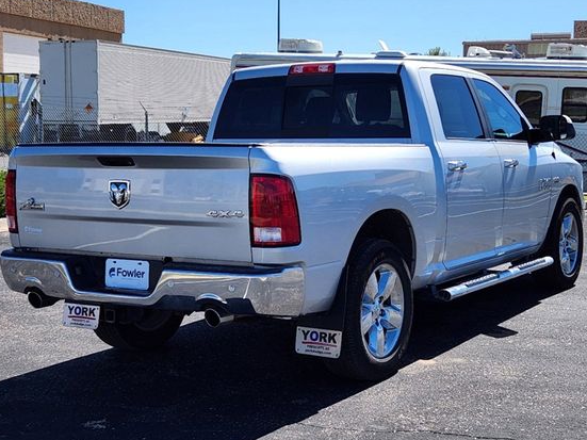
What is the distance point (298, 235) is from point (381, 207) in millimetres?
900

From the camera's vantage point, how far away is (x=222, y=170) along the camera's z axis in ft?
15.3

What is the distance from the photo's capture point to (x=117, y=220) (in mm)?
4991

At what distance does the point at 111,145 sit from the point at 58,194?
0.48 meters

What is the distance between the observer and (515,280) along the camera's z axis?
360 inches

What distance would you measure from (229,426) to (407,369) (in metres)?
1.57

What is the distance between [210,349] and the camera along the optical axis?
21.0 feet

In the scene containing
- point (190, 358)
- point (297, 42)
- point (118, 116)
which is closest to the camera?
point (190, 358)

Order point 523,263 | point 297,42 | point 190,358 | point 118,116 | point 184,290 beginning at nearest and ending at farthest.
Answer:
1. point 184,290
2. point 190,358
3. point 523,263
4. point 297,42
5. point 118,116

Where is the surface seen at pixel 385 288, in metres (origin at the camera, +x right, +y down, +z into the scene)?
(0.59, 0.44, 5.51)

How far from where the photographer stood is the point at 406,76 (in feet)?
20.5

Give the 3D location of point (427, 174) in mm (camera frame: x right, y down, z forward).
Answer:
(917, -313, 5886)

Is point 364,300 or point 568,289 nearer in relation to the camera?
point 364,300

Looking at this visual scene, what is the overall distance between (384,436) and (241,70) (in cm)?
356

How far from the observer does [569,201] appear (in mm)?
8343

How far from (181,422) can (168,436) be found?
22 centimetres

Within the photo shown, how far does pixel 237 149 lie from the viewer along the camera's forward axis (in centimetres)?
465

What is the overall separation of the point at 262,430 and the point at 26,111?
95.3 feet

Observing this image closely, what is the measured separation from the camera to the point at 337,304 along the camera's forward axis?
16.6 feet

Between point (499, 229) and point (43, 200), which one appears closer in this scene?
point (43, 200)

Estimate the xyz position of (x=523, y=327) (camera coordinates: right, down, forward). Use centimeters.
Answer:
(187, 87, 701)

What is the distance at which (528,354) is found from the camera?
20.3ft

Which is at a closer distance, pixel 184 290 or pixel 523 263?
pixel 184 290
